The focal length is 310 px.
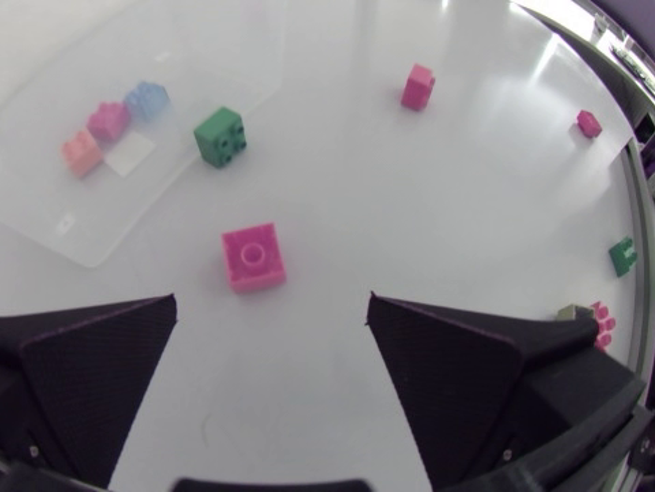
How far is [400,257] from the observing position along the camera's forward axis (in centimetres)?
19.8

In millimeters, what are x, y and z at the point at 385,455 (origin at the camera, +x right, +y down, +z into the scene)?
(39, 120, 147)

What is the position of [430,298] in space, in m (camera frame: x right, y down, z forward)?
(0.066, 0.034, 0.189)

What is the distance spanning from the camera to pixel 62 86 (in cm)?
25.4

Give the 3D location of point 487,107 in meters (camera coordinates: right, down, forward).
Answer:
(0.181, -0.142, 0.280)

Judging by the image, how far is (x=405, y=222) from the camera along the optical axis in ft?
0.688

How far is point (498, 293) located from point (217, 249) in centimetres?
19.5

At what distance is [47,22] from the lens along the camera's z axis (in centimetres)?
24.0

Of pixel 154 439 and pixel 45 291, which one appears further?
pixel 45 291

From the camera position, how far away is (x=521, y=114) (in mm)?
286

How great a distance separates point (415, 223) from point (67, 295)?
25.3 cm

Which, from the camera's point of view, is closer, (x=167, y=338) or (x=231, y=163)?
(x=167, y=338)

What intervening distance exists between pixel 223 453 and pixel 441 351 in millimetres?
141

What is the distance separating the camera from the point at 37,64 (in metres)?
0.273

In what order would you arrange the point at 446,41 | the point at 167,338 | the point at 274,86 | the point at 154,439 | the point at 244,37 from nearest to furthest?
1. the point at 167,338
2. the point at 154,439
3. the point at 274,86
4. the point at 244,37
5. the point at 446,41

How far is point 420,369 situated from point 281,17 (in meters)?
0.427

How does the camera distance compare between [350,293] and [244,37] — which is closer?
[350,293]

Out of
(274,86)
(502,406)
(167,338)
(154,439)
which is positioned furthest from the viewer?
(274,86)

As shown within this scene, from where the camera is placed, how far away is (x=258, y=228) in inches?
6.77

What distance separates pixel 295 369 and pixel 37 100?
0.459 meters

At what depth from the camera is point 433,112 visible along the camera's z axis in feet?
0.862

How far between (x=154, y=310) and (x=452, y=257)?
18.3 centimetres

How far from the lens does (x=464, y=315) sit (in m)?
0.071
